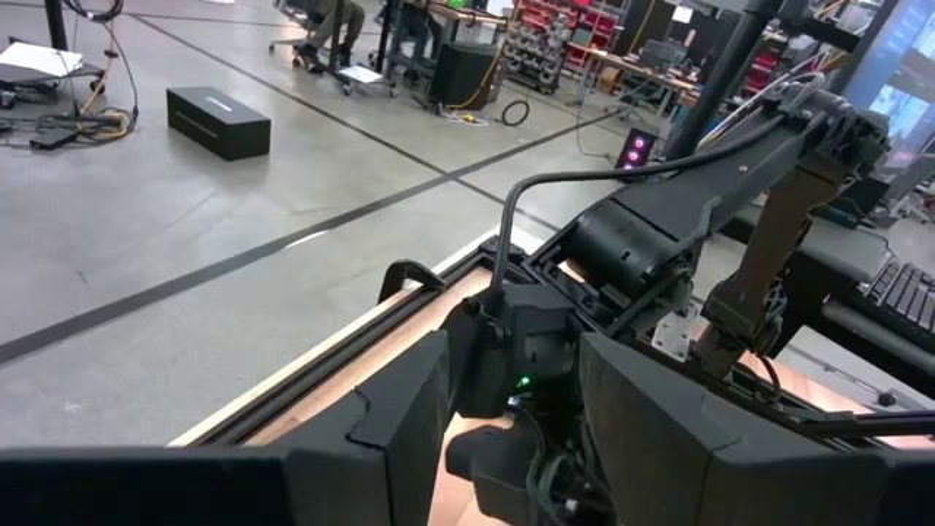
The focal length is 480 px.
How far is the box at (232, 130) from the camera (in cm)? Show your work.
Physical size ≈ 64.8 cm
Endpoints: (166, 93), (268, 151)
Apparent size = √((268 - 166)² + (151 - 93)²) = 117 px
Depth = focal length · physical size / apparent size = 480 · 64.8 / 117 = 265.8 cm
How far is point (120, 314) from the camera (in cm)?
156.0
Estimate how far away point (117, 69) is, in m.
3.245
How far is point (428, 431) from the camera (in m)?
0.082
